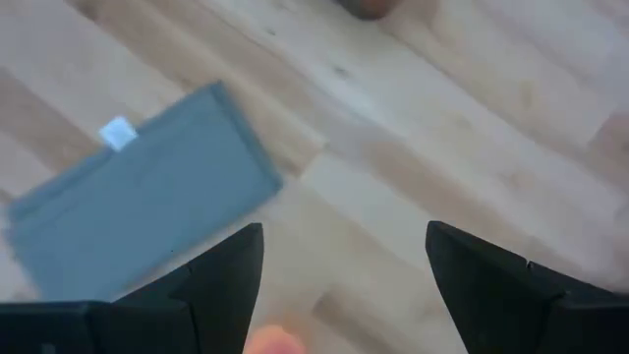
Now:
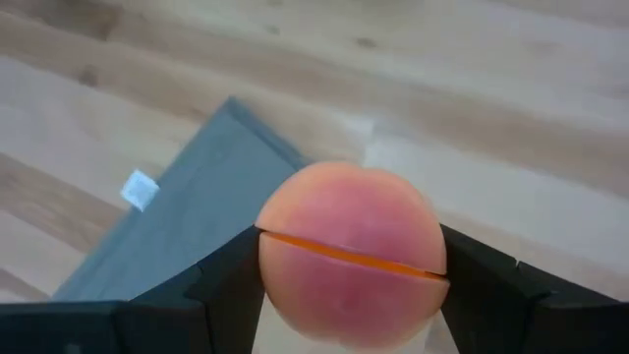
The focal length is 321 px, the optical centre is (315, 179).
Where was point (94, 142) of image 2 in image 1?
[85, 75]
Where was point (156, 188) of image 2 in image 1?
[134, 136]
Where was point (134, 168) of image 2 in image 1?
[119, 114]
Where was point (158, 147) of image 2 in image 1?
[144, 100]
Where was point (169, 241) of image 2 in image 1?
[136, 184]
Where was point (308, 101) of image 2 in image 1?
[280, 104]
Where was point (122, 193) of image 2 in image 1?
[103, 131]
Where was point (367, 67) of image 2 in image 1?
[335, 92]
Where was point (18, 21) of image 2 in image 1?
out of view
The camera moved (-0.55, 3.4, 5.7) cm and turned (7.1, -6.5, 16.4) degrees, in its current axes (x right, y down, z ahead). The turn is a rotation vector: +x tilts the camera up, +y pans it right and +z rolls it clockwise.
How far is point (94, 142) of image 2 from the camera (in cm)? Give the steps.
In image 1: (85, 75)
Lens distortion: small
Without the rotation = (85, 75) rotated by (-7.1, 6.5, -16.4) degrees = (127, 180)
Parallax in y = 180 − 142 = 38 px
Pixels from centre = 180 − 179 = 1 px
Depth = (focal length × move down − pixels from centre × move ahead) / parallax = (321 × 3.4 − 1 × 5.7) / 38 = (1091.4 − 5.7) / 38 = 1085.7 / 38 = 28.6 cm
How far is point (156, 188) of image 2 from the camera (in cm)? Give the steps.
In image 1: (134, 136)
Lens distortion: small
Without the rotation = (134, 136) rotated by (-7.1, 6.5, -16.4) degrees = (180, 222)
Parallax in y = 222 − 188 = 34 px
Pixels from centre = 222 − 179 = 43 px
Depth = (focal length × move down − pixels from centre × move ahead) / parallax = (321 × 3.4 − 43 × 5.7) / 34 = (1091.4 − 245.1) / 34 = 846.3 / 34 = 24.9 cm
